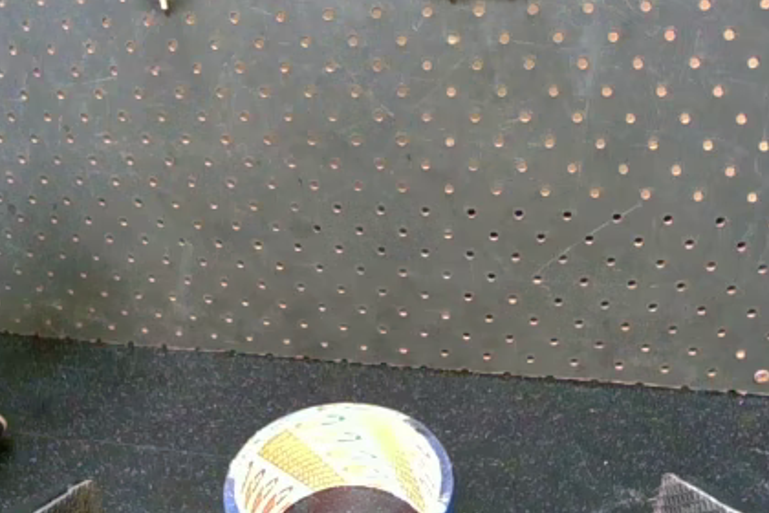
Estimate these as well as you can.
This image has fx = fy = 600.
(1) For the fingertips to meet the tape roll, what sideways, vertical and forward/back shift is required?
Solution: 2.3 cm to the left / 15.2 cm down / 14.2 cm forward
